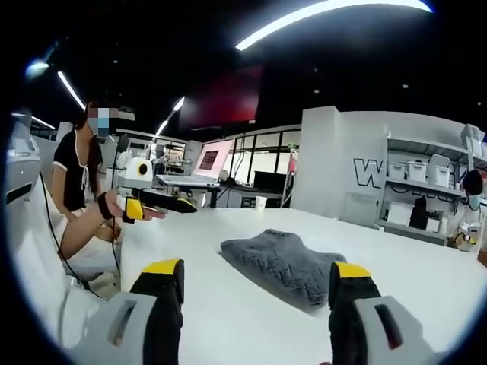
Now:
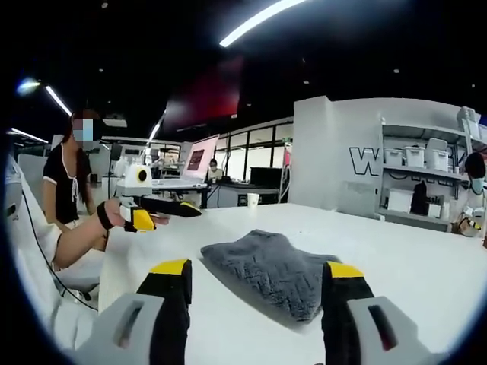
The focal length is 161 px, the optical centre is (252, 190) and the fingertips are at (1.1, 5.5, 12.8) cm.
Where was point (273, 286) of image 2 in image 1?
[293, 274]
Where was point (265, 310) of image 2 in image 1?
[283, 297]
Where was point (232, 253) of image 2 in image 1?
[251, 248]
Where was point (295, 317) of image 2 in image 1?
[312, 301]
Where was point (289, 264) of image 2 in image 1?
[304, 258]
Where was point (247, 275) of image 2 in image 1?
[270, 266]
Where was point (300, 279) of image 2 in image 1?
[315, 271]
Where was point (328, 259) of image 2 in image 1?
[337, 258]
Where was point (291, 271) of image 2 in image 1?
[308, 263]
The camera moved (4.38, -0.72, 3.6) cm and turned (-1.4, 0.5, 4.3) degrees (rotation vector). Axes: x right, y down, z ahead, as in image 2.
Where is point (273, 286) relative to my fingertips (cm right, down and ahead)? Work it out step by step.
Match in image 1: (293, 274)
Lens distortion: too large to triangulate
Depth ≈ 18.8 cm
Right of the camera ≈ 2.8 cm
Down from the camera ≈ 12.9 cm
Offset = (right, down, depth) − fingertips = (2.8, 12.9, 18.8) − (1.1, 5.5, 12.8) = (1.7, 7.4, 6.0) cm
Would closing now pinch that exact spot? no
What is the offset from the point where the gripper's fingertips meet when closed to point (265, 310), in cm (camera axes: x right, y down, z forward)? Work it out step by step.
Match in image 1: (283, 297)
Lens distortion: too large to triangulate
Depth ≈ 18.4 cm
Right of the camera ≈ 1.8 cm
Down from the camera ≈ 17.3 cm
Offset = (right, down, depth) − fingertips = (1.8, 17.3, 18.4) − (1.1, 5.5, 12.8) = (0.7, 11.8, 5.6) cm
Would closing now pinch that exact spot? no
